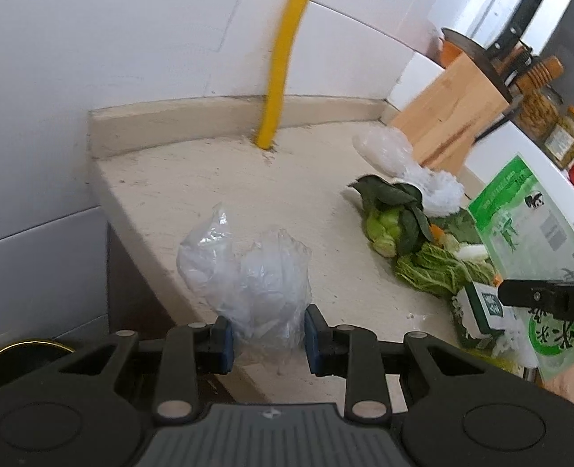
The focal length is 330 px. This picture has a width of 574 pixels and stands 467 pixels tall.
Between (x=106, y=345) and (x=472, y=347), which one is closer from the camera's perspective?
(x=106, y=345)

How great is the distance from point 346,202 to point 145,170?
0.672ft

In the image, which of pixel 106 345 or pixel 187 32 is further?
pixel 187 32

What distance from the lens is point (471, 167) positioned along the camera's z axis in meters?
0.55

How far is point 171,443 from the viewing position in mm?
49

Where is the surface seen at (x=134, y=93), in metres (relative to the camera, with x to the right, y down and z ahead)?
(-0.127, -0.118, 0.242)

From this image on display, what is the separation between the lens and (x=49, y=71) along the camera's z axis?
0.556ft

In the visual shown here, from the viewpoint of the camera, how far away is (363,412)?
0.191 feet

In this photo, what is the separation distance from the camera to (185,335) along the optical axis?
94 millimetres

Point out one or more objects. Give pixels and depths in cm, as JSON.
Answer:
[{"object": "beige speckled desk", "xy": [224, 178], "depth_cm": 29.4}]

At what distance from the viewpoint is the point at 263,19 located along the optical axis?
0.28 metres

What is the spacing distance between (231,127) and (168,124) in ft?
0.26

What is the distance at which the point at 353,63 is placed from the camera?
444 millimetres

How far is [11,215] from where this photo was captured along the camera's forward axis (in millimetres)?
221

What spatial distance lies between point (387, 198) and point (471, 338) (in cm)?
15.2

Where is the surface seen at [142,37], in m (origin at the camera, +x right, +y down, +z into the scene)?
(-0.109, -0.152, 0.207)

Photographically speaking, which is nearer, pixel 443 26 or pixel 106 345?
pixel 106 345
